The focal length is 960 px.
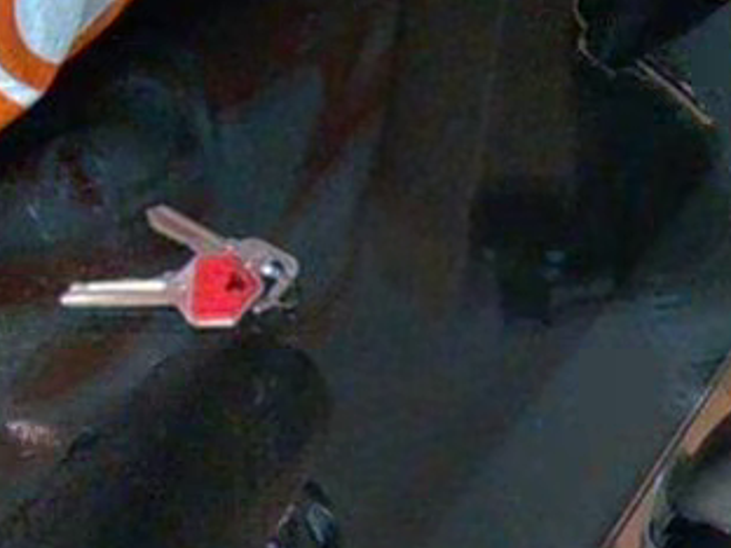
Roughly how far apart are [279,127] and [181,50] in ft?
0.130

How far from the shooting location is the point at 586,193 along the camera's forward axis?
274 millimetres

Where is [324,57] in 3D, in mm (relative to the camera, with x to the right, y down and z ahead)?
(-12, -64, 295)

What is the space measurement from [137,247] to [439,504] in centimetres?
10.5

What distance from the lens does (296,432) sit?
10.0 cm

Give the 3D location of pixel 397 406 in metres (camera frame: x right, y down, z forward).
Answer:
(0.008, 0.034, 0.244)

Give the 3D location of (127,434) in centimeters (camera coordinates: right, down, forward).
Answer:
(-1.8, 1.2, 7.6)

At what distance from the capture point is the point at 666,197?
10.76 inches

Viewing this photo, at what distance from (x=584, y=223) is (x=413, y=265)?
0.051m

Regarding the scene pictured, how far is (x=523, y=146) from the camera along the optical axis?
0.922 ft

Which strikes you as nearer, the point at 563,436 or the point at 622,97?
the point at 563,436

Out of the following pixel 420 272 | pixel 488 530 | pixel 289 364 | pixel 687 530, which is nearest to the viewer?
pixel 289 364

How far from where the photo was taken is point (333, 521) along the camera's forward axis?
231 millimetres

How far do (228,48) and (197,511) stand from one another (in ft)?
0.771

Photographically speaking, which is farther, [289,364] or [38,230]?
[38,230]

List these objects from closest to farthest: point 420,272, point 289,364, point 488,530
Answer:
point 289,364 < point 488,530 < point 420,272

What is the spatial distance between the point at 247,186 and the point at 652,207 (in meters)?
0.115

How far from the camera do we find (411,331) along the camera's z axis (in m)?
0.253

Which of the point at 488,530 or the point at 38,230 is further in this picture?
the point at 38,230

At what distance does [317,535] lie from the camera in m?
0.229

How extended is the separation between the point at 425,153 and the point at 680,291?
8.3 cm

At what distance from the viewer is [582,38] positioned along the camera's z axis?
30.0 centimetres

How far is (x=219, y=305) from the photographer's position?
0.253 metres
